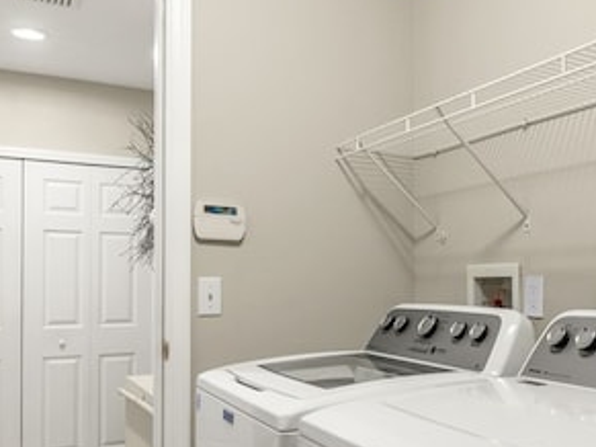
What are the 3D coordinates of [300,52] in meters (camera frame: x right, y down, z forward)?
(0.02, -0.57, 2.35)

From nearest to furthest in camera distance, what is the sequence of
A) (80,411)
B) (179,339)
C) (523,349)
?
(523,349), (179,339), (80,411)

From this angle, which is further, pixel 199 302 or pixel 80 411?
pixel 80 411

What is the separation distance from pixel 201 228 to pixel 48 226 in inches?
103

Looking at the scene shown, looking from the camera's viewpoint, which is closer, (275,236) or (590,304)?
(590,304)

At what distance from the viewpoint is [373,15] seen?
247 cm

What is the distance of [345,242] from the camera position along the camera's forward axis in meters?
2.35

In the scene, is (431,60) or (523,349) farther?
(431,60)

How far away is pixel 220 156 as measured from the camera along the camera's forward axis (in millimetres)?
2194

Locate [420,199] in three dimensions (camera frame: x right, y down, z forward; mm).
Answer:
(453, -85, 2413)

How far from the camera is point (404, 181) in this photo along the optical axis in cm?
245

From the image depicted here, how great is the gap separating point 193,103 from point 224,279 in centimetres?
55

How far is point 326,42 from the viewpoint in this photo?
2.39 metres

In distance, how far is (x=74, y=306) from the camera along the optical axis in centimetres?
442

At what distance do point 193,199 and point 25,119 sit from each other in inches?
107

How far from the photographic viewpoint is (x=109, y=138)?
4609mm

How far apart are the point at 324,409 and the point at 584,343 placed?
1.77 ft

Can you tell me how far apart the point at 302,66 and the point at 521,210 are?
36.1 inches

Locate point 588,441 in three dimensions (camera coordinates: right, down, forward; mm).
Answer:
(388, 292, 822)

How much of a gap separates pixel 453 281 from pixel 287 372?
2.48ft

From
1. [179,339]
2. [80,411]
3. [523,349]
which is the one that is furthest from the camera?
[80,411]

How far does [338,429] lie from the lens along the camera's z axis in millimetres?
1058

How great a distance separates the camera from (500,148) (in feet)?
6.60
